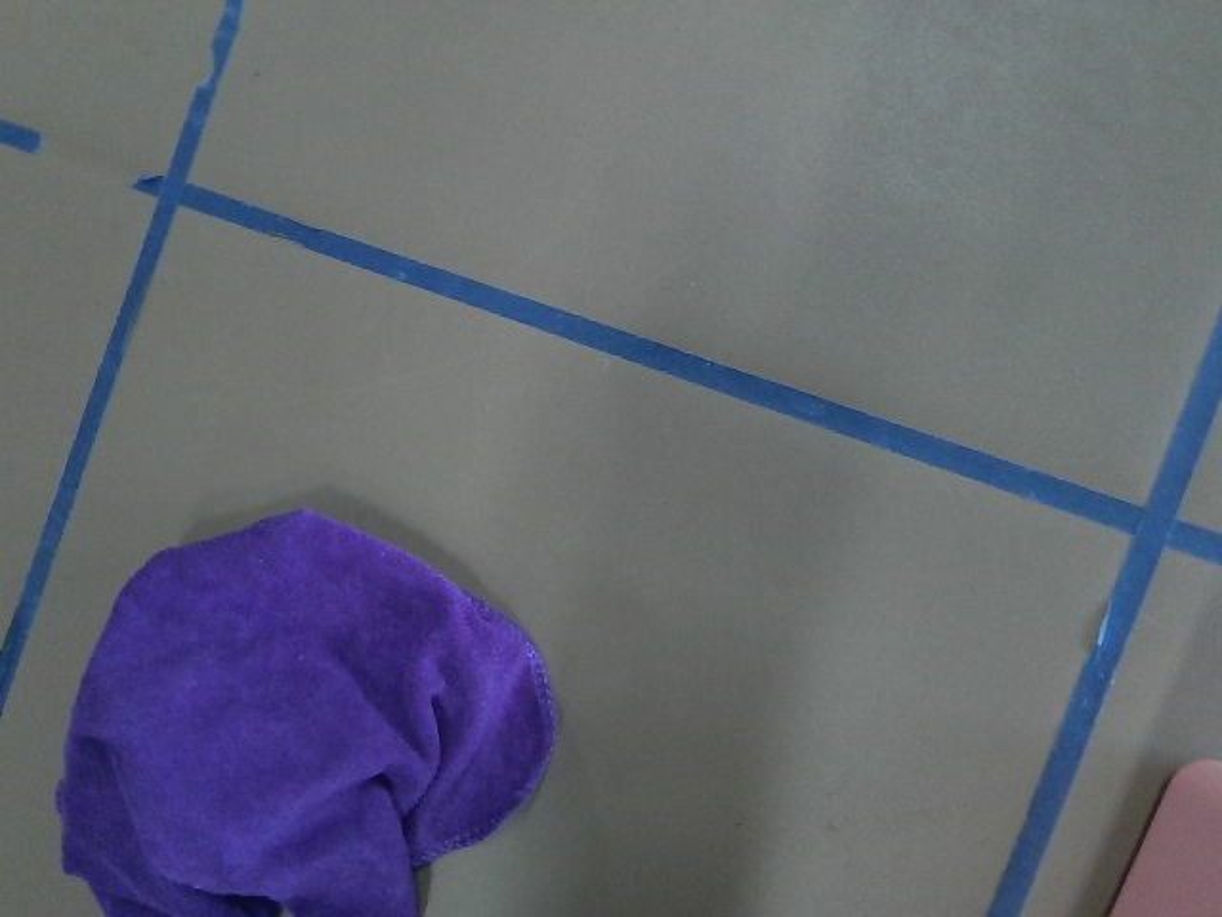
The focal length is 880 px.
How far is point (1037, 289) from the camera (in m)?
0.305
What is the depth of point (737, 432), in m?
0.323
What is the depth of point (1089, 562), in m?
0.300
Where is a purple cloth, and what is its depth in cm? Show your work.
Location: (308, 717)
Edge pixels: (75, 713), (552, 713)
Size in pixels = 552 - 75 = 477 px
Actual size ≈ 17.0 cm
Distance from the camera = focal length · actual size / size in pixels = 880 · 17.0 / 477 = 31.4 cm
